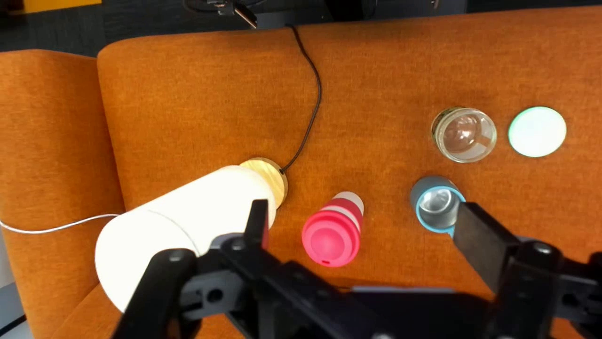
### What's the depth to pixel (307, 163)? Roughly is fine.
~725 mm.

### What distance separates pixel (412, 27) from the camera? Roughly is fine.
~629 mm.

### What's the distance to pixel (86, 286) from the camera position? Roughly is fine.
~907 mm.

